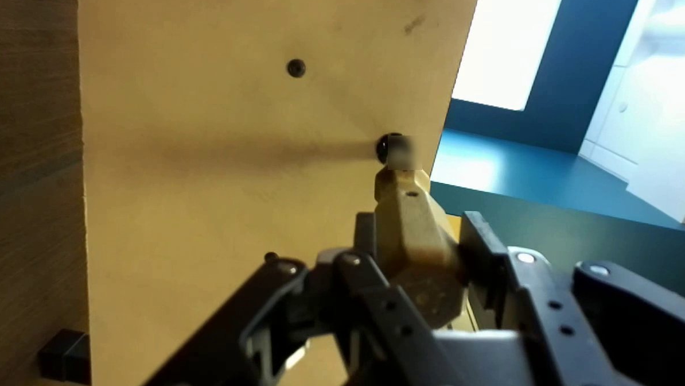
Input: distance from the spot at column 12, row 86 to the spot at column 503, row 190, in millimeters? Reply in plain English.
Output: Between the spot at column 12, row 86 and the spot at column 503, row 190, the distance is 2077 millimeters.
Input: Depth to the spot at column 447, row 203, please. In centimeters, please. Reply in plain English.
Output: From where the picture was taken, the spot at column 447, row 203 is about 225 centimeters away.
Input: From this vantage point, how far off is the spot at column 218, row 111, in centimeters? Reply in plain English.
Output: Along the camera's viewing axis, the spot at column 218, row 111 is 34 centimeters out.
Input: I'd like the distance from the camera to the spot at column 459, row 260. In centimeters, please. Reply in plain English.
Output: The depth of the spot at column 459, row 260 is 15 centimeters.
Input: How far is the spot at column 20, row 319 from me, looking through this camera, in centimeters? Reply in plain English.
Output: In camera coordinates, the spot at column 20, row 319 has a depth of 120 centimeters.
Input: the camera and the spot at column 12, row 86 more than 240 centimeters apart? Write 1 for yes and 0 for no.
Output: 0
